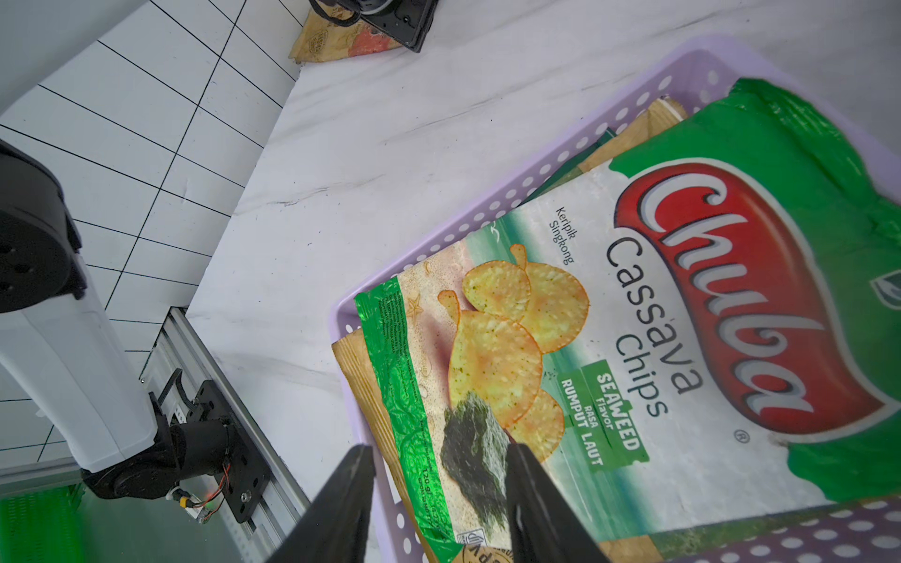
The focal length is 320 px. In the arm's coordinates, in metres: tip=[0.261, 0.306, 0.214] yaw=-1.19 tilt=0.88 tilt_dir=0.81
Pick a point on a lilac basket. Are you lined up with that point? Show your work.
Lilac basket: pixel (699, 71)
Going straight down, the gripper lands at: (523, 425)
Gap right in the picture ≈ 0.127 m
Gap up in the picture ≈ 0.200 m
Picture right, in the arm's axes = (cos(yaw), sin(yaw)) = (cos(-1.19), sin(-1.19)) = (0.372, -0.928)
Picture up, in the arm's axes = (-sin(yaw), cos(yaw)) = (0.928, 0.372)
Move = gap right × picture right + gap up × picture up = 0.127 × (0.372, -0.928) + 0.200 × (0.928, 0.372) = (0.233, -0.043) m
New position = tip + move = (0.261, 0.306) + (0.233, -0.043) = (0.494, 0.263) m
Distance to move = √(0.233² + (-0.043)²) = 0.237 m
Lined up (within 0.02 m)? 0.237 ≥ 0.02, so no
